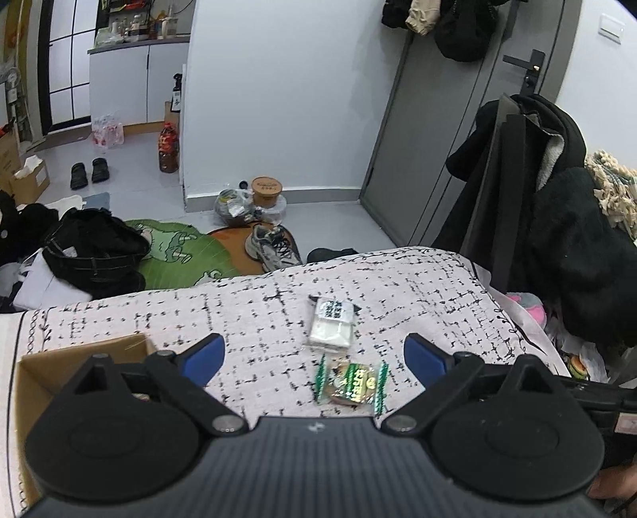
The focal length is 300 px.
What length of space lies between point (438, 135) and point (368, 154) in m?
0.46

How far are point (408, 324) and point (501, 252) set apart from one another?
0.744 feet

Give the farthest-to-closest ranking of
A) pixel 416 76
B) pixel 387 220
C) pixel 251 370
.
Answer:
pixel 387 220
pixel 416 76
pixel 251 370

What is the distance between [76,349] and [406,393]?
14.36 inches

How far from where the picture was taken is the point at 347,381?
1.028ft

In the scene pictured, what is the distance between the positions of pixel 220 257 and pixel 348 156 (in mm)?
818

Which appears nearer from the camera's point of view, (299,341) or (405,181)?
(299,341)

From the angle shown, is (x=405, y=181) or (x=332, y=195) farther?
(x=332, y=195)

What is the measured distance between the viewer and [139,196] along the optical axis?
1.30m

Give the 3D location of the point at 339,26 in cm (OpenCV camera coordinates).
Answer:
(10.2, -99.1, 92.9)

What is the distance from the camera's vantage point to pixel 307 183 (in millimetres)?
1465

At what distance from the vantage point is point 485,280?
1.659 feet

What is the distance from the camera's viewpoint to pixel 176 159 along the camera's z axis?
1.44 meters

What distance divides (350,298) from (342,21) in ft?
3.82

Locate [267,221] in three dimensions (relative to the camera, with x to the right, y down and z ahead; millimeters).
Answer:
(-206, -194, 1265)

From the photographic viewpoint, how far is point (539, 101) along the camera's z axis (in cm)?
43.3

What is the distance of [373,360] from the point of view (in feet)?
1.18

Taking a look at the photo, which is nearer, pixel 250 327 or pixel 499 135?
pixel 250 327

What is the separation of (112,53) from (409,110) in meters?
2.08

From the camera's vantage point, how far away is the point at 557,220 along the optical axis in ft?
1.25

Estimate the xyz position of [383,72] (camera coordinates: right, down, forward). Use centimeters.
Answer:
(32.2, -90.7, 114.5)

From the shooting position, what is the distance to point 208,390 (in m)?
0.30

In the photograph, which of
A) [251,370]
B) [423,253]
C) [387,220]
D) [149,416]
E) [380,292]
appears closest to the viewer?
[149,416]
